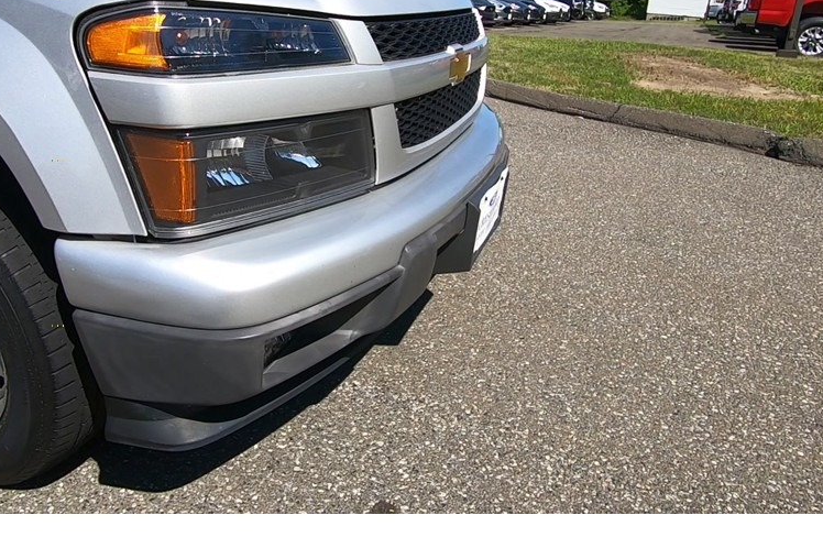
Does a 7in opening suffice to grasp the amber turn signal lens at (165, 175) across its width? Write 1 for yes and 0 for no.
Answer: 1
